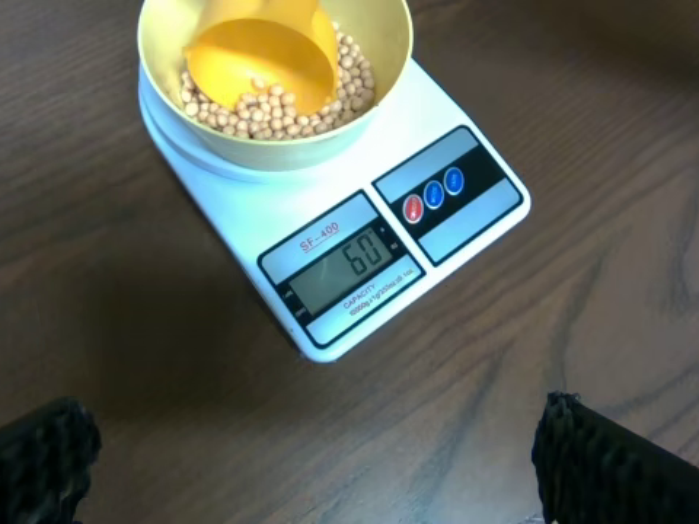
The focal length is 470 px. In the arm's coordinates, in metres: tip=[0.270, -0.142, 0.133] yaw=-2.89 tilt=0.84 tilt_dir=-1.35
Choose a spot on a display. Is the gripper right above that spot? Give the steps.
Display: pixel (360, 256)
Spot straight below the gripper: (304, 443)
Error right in the picture: about 0.026 m
Error up in the picture: about 0.087 m
Picture right, in the arm's axes = (cos(yaw), sin(yaw)) = (cos(-2.89), sin(-2.89)) = (-0.969, -0.249)
Picture up, in the arm's axes = (-sin(yaw), cos(yaw)) = (0.249, -0.969)
Move = error right * picture right + error up * picture up = 0.026 * (-0.969, -0.249) + 0.087 * (0.249, -0.969) = (-0.004, -0.091) m
New position = tip + move = (0.270, -0.142) + (-0.004, -0.091) = (0.266, -0.233) m
Distance to move = sqrt((-0.004)^2 + (-0.091)^2) = 0.091 m
Lined up (within 0.02 m)? 0.091 >= 0.02, so no
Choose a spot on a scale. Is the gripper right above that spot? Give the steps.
Scale: pixel (347, 232)
Spot straight below the gripper: (304, 443)
Error right in the picture: about 0.019 m
Error up in the picture: about 0.101 m
Picture right, in the arm's axes = (cos(yaw), sin(yaw)) = (cos(-2.89), sin(-2.89)) = (-0.969, -0.249)
Picture up, in the arm's axes = (-sin(yaw), cos(yaw)) = (0.249, -0.969)
Move = error right * picture right + error up * picture up = 0.019 * (-0.969, -0.249) + 0.101 * (0.249, -0.969) = (0.007, -0.103) m
New position = tip + move = (0.270, -0.142) + (0.007, -0.103) = (0.277, -0.245) m
Distance to move = sqrt(0.007^2 + (-0.103)^2) = 0.103 m
Lined up (within 0.02 m)? 0.103 >= 0.02, so no
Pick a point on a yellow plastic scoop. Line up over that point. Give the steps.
Yellow plastic scoop: pixel (262, 38)
Spot straight below the gripper: (304, 443)
Error right in the picture: about -0.025 m
Error up in the picture: about 0.168 m
Picture right, in the arm's axes = (cos(yaw), sin(yaw)) = (cos(-2.89), sin(-2.89)) = (-0.969, -0.249)
Picture up, in the arm's axes = (-sin(yaw), cos(yaw)) = (0.249, -0.969)
Move = error right * picture right + error up * picture up = -0.025 * (-0.969, -0.249) + 0.168 * (0.249, -0.969) = (0.066, -0.157) m
New position = tip + move = (0.270, -0.142) + (0.066, -0.157) = (0.336, -0.299) m
Distance to move = sqrt(0.066^2 + (-0.157)^2) = 0.170 m
Lined up already (within 0.02 m)? 0.170 >= 0.02, so no
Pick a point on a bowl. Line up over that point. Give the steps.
Bowl: pixel (392, 42)
Spot straight below the gripper: (304, 443)
Error right in the picture: about 0.036 m
Error up in the picture: about 0.177 m
Picture right, in the arm's axes = (cos(yaw), sin(yaw)) = (cos(-2.89), sin(-2.89)) = (-0.969, -0.249)
Picture up, in the arm's axes = (-sin(yaw), cos(yaw)) = (0.249, -0.969)
Move = error right * picture right + error up * picture up = 0.036 * (-0.969, -0.249) + 0.177 * (0.249, -0.969) = (0.009, -0.180) m
New position = tip + move = (0.270, -0.142) + (0.009, -0.180) = (0.279, -0.322) m
Distance to move = sqrt(0.009^2 + (-0.180)^2) = 0.180 m
Lined up already (within 0.02 m)? 0.180 >= 0.02, so no
